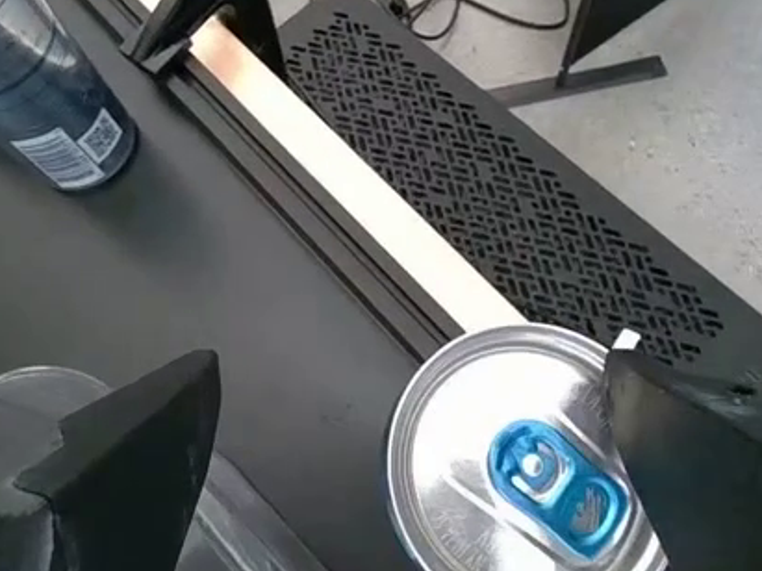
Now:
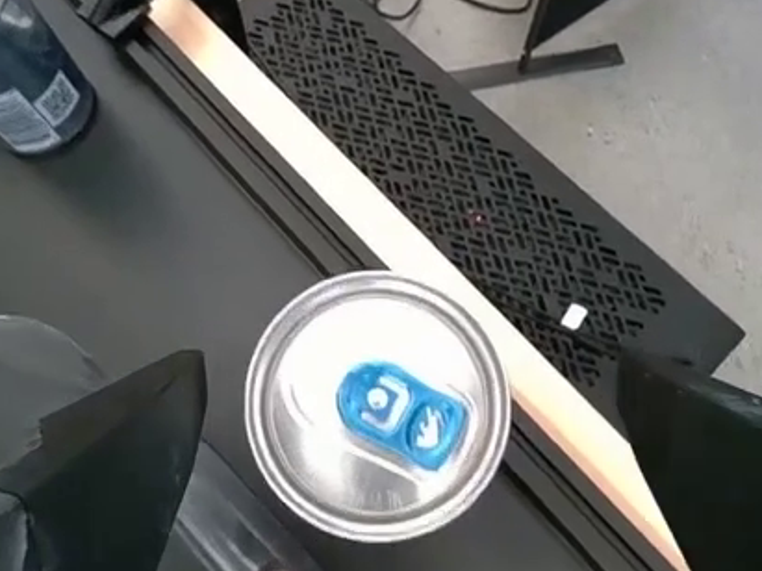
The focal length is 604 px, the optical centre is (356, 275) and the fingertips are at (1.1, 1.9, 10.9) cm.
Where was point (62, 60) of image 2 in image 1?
[105, 97]
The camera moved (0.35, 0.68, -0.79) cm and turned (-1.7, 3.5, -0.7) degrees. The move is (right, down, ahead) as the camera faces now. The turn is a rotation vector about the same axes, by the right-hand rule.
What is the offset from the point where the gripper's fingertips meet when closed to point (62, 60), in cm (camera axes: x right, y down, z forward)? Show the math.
Match in image 1: (105, 97)
Lens distortion: small
Without the rotation = (105, 97) rotated by (1.7, -3.5, 0.7) degrees = (60, 69)
Disparity in y = 69 − 60 = 9 px, too small to triangulate
Depth ≈ 25.8 cm
Right of the camera ≈ -12.7 cm
Down from the camera ≈ -9.3 cm
From the fingertips = (right, down, depth) − fingertips = (-12.7, -9.3, 25.8) − (1.1, 1.9, 10.9) = (-13.8, -11.2, 14.9) cm
Between the fingers? no
